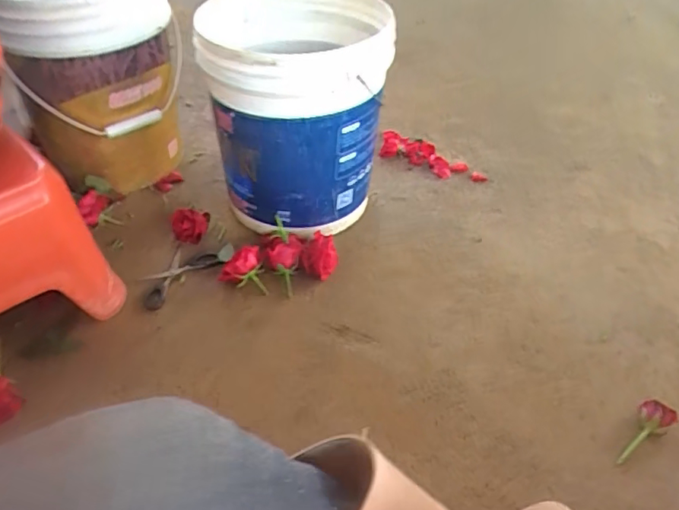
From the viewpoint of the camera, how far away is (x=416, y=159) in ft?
3.87

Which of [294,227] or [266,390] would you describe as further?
[294,227]

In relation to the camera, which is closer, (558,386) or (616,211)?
(558,386)

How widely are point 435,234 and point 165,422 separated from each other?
0.79 m

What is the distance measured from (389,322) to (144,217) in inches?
19.63

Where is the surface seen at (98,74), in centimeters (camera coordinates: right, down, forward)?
(-38.9, -29.0, 86.7)

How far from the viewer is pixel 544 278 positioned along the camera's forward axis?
3.121ft

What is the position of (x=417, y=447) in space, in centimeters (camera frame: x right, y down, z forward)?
(10.0, 24.7, 70.6)

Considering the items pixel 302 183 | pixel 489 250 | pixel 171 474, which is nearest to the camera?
pixel 171 474

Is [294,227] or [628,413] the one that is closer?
[628,413]

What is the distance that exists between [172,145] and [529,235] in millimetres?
710

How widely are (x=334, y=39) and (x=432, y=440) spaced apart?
60.5 cm

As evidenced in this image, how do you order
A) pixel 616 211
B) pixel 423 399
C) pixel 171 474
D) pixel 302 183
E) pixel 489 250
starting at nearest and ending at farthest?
pixel 171 474
pixel 423 399
pixel 302 183
pixel 489 250
pixel 616 211

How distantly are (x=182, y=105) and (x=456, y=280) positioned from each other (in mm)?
742

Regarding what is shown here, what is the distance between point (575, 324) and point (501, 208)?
294 millimetres

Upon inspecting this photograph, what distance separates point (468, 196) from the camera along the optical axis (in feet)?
3.65

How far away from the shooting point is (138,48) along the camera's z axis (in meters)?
0.86

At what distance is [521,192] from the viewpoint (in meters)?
1.15

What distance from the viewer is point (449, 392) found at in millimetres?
764

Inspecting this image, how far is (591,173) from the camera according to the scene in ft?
3.95

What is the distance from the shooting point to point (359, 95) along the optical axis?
0.83 metres

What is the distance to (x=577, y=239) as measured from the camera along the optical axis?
1.03 m

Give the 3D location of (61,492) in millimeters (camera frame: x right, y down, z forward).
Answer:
(-143, 122, 276)
